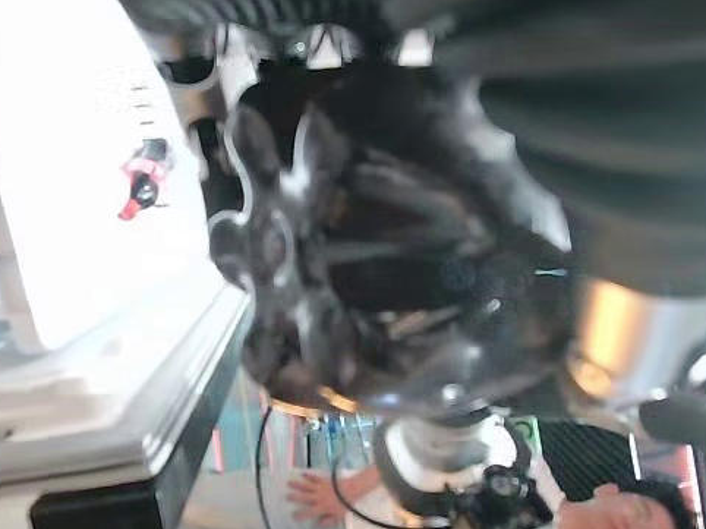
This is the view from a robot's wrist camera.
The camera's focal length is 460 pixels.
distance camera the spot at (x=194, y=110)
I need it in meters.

0.125m

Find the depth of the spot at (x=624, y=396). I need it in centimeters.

8.5cm

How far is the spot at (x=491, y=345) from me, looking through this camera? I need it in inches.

3.5in

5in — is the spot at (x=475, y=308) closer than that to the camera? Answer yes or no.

Yes

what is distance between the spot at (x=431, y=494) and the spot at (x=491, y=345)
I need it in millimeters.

163mm

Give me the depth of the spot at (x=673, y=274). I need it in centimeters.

6.6cm

